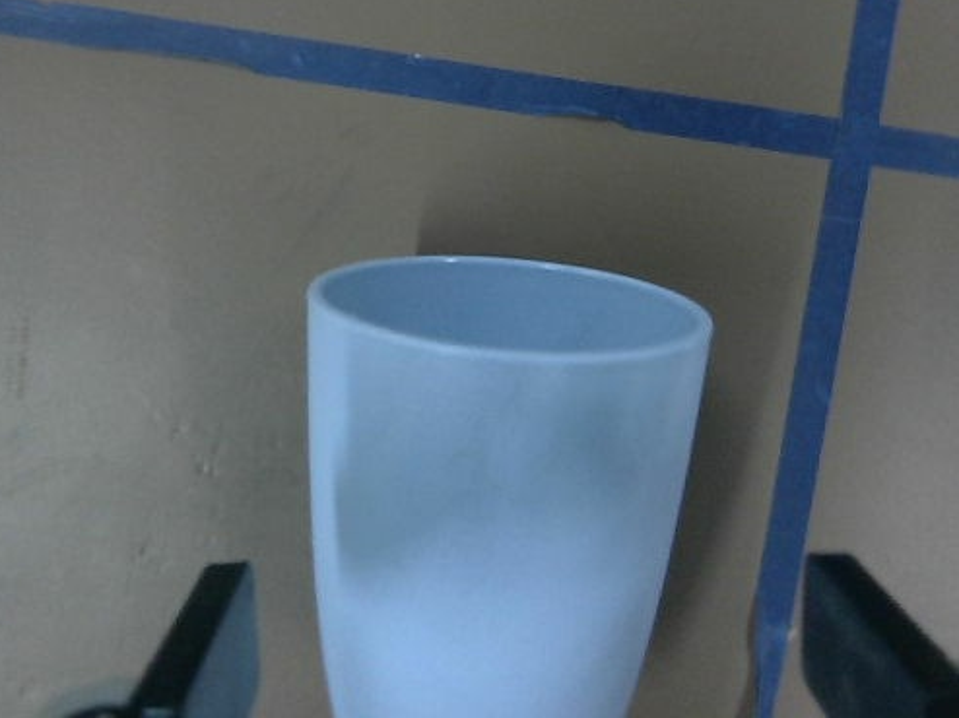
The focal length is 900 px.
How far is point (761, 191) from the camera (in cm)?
21.7
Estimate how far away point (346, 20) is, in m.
0.21
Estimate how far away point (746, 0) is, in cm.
21.4
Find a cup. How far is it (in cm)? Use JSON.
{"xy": [505, 402], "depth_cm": 14.8}
